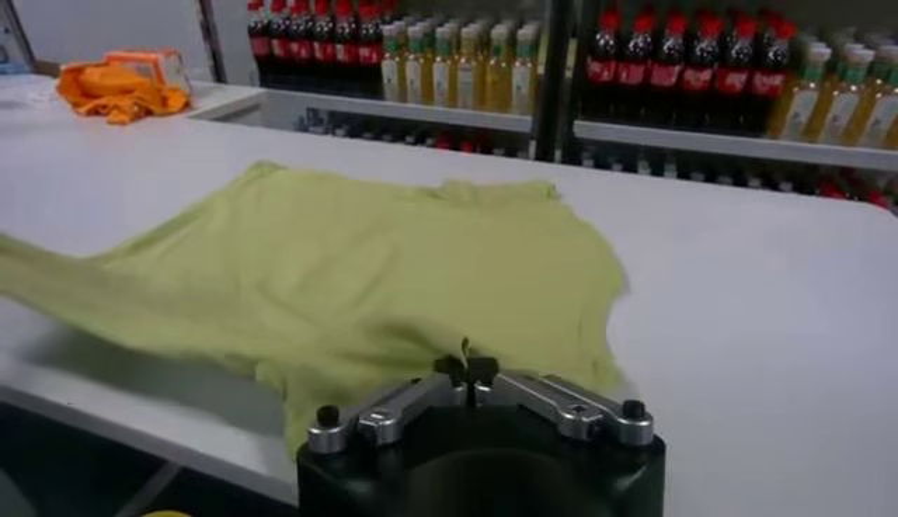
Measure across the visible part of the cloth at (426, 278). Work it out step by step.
True size: about 46.6 cm
Edges: (106, 338), (608, 245)
Apparent size = sqrt((608 - 106)^2 + (338 - 245)^2) = 511 px
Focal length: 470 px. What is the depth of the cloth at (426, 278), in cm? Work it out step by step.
Distance from the camera = focal length * true size / apparent size = 470 * 46.6 / 511 = 42.9 cm
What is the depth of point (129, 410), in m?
0.328
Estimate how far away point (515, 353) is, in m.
0.378
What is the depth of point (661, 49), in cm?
104.9
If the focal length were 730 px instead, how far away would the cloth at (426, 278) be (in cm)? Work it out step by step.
Distance from the camera = focal length * true size / apparent size = 730 * 46.6 / 511 = 66.6 cm
